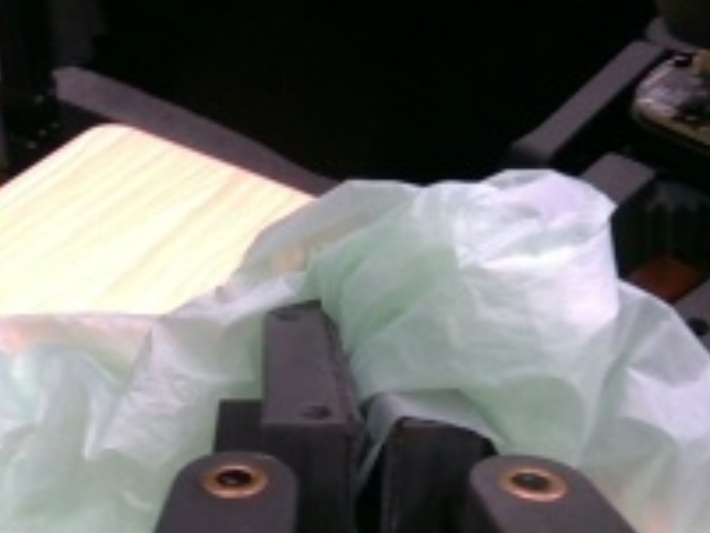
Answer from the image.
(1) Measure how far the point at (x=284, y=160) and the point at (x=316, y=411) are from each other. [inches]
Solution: Straight line: 57.6 inches.
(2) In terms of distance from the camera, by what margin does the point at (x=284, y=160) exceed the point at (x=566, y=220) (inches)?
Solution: By about 55.9 inches.
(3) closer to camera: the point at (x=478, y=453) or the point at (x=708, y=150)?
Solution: Closer: the point at (x=478, y=453)
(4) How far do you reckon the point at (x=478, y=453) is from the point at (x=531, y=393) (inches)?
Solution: My estimate is 0.4 inches.
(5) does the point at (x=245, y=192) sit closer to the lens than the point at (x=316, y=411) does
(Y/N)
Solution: N
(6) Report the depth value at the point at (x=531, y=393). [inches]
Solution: About 3.5 inches from the camera.
